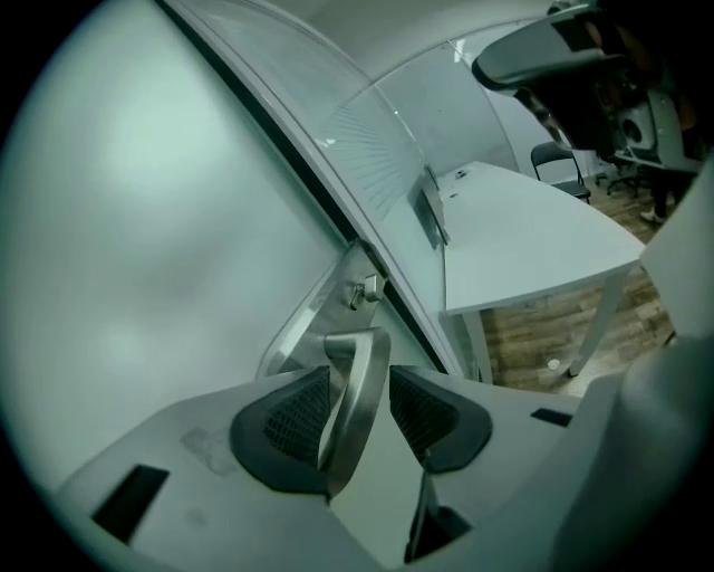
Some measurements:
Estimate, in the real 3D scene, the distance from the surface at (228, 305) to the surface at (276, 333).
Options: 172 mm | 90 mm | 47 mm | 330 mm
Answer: 47 mm
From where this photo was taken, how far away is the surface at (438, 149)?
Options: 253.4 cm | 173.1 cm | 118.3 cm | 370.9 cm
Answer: 173.1 cm
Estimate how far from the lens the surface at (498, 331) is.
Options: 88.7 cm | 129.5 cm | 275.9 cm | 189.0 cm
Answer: 88.7 cm
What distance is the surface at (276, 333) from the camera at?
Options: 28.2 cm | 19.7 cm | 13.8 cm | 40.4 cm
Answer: 13.8 cm
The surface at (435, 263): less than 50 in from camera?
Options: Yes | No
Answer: Yes
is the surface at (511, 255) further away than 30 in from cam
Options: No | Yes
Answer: No
